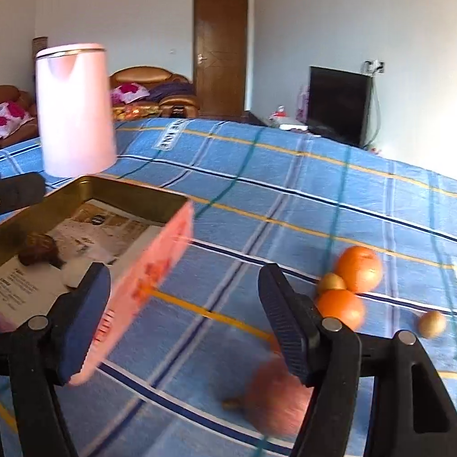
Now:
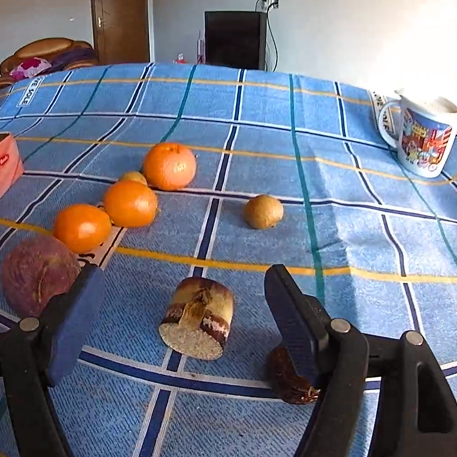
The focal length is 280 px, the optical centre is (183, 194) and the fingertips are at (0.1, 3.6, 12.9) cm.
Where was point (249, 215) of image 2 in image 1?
[421, 326]
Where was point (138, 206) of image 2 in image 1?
[351, 316]
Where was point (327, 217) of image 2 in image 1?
out of view
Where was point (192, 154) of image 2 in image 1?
[380, 261]
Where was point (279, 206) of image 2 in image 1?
[443, 320]
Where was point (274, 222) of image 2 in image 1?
[437, 333]
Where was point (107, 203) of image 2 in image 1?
[323, 307]
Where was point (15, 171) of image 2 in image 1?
[187, 240]
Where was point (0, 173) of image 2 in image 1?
[177, 243]
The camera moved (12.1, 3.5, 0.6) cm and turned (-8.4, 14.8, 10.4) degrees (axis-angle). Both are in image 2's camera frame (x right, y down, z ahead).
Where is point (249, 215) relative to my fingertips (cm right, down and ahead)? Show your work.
Match in image 1: (421, 326)
Lens distortion: too large to triangulate
Depth by eye ≈ 20.0 cm
Right of the camera = (x - centre x) × depth / focal length = (249 - 183) × 20.0 / 280 = 4.7 cm
Down from the camera = (y - centre y) × depth / focal length = (215 - 194) × 20.0 / 280 = 1.5 cm
From the fingertips = (right, down, depth) - fingertips = (4.7, 1.5, 20.0) - (0.1, 3.6, 12.9) = (4.6, -2.1, 7.1) cm
Would closing now pinch that exact spot? no
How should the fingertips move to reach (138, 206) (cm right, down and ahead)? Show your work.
Match in image 1: (351, 316)
Lens distortion: too large to triangulate
Depth by eye ≈ 19.2 cm
Right of the camera = (x - centre x) × depth / focal length = (138 - 183) × 19.2 / 280 = -3.1 cm
Down from the camera = (y - centre y) × depth / focal length = (206 - 194) × 19.2 / 280 = 0.8 cm
From the fingertips = (right, down, depth) - fingertips = (-3.1, 0.8, 19.2) - (0.1, 3.6, 12.9) = (-3.2, -2.8, 6.3) cm
Would closing now pinch that exact spot? no
